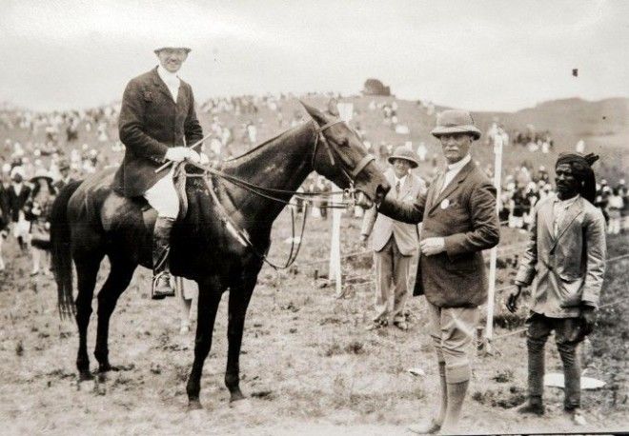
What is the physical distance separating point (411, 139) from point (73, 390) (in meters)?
5.58

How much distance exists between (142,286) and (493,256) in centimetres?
532

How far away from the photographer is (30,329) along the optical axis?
6.47 meters

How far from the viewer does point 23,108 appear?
532 centimetres

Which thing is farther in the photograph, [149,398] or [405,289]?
[405,289]

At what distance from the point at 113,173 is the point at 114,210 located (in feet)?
1.58

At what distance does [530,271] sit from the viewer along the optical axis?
4.93 meters

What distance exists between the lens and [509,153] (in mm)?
9164

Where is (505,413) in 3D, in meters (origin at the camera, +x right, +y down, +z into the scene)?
(1.62, 1.66, 4.95)

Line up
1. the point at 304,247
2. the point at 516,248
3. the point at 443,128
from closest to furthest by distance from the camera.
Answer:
the point at 443,128 → the point at 516,248 → the point at 304,247

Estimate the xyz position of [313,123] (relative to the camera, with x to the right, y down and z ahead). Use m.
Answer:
(-0.01, -0.78, 4.82)

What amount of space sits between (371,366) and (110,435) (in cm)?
252

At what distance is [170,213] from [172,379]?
1.75 meters

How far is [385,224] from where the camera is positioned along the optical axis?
24.4 ft

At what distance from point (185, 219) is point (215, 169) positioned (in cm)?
51

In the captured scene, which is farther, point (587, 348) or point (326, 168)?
point (587, 348)

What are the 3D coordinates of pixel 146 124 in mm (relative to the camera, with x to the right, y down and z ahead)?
(-1510, -843, 5230)

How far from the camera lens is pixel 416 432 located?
15.3ft

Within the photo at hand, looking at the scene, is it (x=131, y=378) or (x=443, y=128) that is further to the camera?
(x=131, y=378)

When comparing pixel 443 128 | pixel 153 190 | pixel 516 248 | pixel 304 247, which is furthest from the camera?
pixel 304 247

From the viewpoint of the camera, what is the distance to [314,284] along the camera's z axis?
28.9 feet

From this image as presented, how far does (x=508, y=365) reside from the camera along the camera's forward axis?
5.86 metres

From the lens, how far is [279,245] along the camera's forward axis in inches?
505
